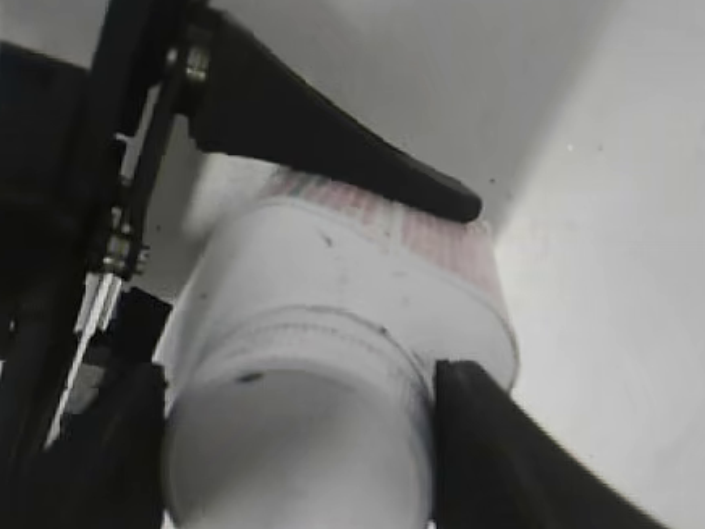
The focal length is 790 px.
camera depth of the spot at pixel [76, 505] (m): 0.080
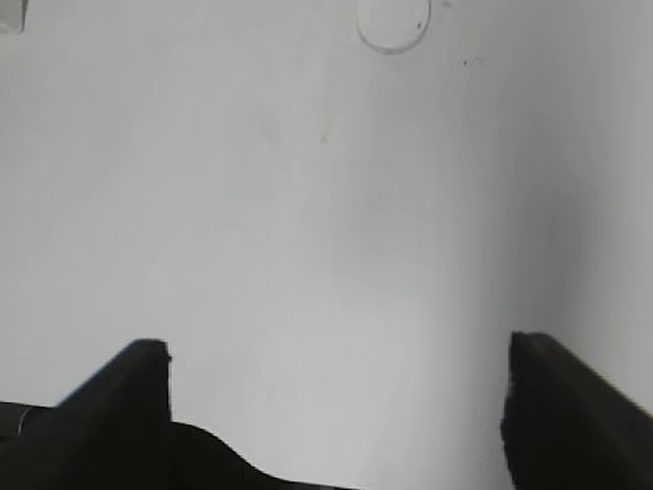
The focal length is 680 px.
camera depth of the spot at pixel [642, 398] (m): 0.349
